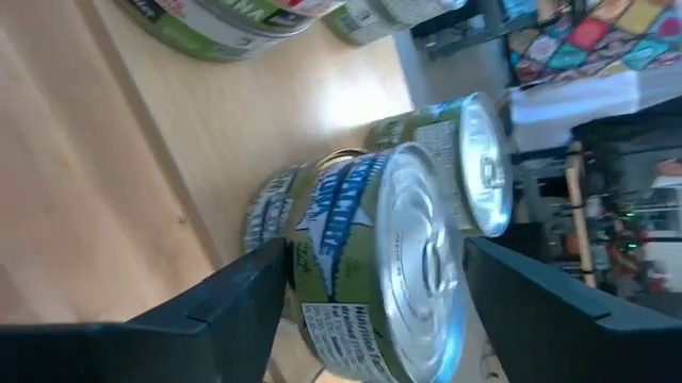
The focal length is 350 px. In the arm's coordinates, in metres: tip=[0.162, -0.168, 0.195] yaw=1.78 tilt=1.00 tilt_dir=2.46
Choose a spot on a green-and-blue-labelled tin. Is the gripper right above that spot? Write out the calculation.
Green-and-blue-labelled tin: at (362, 265)
Where the gripper would land: (132, 254)
Offset right in the picture ≈ -0.011 m, after correcting for the viewing angle (in raw pixels, the point is right of the landing spot)
Offset up in the picture ≈ -0.005 m
Picture right, in the arm's axes = (cos(yaw), sin(yaw)) = (cos(1.78), sin(1.78)) = (-0.208, 0.978)
Picture up, in the arm's axes = (-sin(yaw), cos(yaw)) = (-0.978, -0.208)
Move = offset right · picture right + offset up · picture up = -0.011 · (-0.208, 0.978) + (-0.005) · (-0.978, -0.208) = (0.007, -0.010) m
New position = tip + move = (0.162, -0.168) + (0.007, -0.010) = (0.169, -0.178) m
Length of the move = √(0.007² + (-0.010)²) = 0.012 m
Lined up (within 0.02 m)? 0.012 < 0.02, so yes
